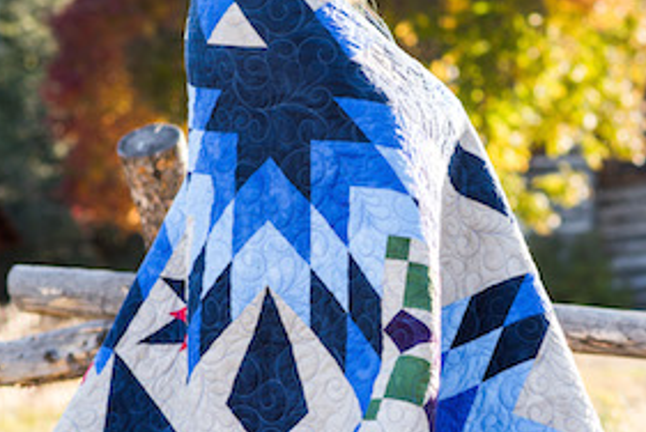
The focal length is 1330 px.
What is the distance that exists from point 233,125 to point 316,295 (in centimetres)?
38

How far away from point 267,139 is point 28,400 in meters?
10.4

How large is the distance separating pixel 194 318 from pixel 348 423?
1.26ft

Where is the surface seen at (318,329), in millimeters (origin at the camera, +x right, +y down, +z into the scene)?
(-8, 203, 2379)

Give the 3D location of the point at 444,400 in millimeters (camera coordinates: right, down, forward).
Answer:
(229, 347, 2485)

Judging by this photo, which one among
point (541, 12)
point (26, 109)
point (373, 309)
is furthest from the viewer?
point (26, 109)

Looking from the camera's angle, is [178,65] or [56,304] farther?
[178,65]

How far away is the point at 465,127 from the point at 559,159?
776 inches

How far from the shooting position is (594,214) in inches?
889

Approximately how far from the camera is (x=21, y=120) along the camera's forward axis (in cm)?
2688

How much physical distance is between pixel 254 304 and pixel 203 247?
17 cm

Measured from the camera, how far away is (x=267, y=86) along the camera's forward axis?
2.52 meters

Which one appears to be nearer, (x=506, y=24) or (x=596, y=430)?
(x=596, y=430)

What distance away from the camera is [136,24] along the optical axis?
577 inches

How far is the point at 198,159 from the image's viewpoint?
2581mm

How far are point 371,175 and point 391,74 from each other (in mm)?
242

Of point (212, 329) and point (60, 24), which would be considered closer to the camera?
point (212, 329)

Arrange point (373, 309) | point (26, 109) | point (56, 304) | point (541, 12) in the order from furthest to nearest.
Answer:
point (26, 109) > point (541, 12) > point (56, 304) > point (373, 309)

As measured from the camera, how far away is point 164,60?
565 inches

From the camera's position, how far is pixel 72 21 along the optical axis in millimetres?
15399

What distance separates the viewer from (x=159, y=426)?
8.32 ft

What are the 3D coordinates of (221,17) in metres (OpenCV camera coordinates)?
(-0.19, -0.38, 2.60)

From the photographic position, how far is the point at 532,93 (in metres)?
13.8
